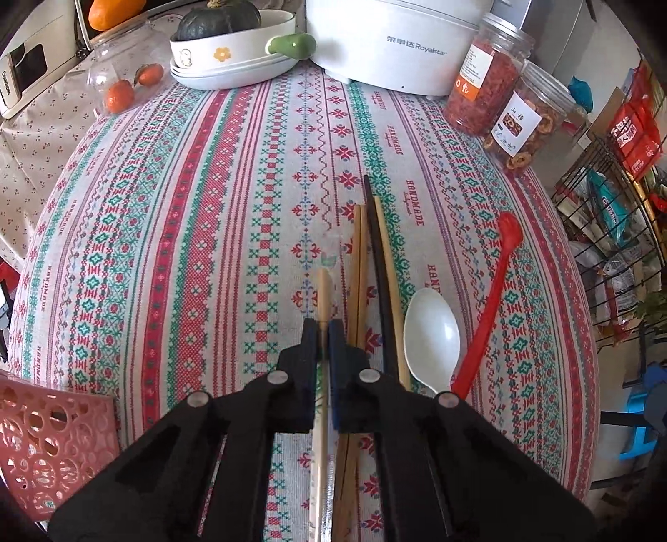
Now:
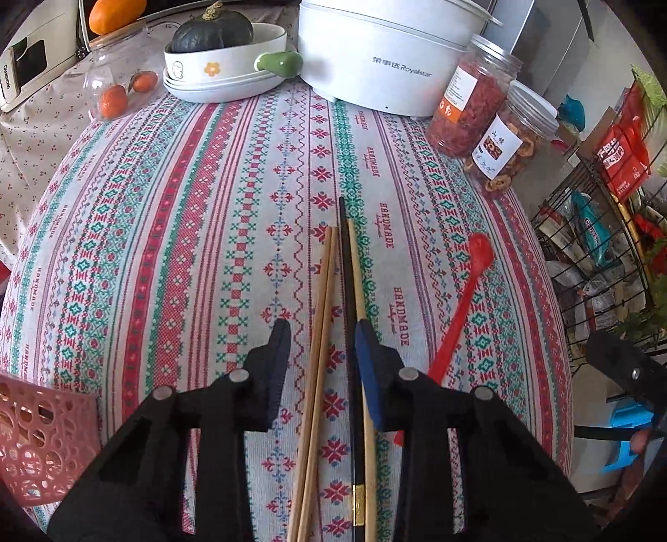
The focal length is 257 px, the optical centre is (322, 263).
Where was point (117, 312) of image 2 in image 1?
[133, 306]
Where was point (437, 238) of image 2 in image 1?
[465, 215]
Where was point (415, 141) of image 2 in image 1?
[434, 120]
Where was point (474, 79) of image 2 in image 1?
[489, 57]
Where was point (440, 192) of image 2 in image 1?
[464, 170]
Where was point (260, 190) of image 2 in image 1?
[282, 171]
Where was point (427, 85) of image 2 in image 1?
[442, 63]
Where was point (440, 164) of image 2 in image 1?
[460, 143]
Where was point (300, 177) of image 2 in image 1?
[322, 156]
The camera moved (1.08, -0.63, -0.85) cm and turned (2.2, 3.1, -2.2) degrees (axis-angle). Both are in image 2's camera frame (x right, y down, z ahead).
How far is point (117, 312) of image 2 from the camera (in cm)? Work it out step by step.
Same point in image 1: (133, 306)
Lens distortion: too large to triangulate
Depth ≈ 12.8 cm
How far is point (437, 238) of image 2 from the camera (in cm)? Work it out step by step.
Same point in image 1: (465, 215)
Lens distortion: too large to triangulate
Depth ≈ 19.0 cm
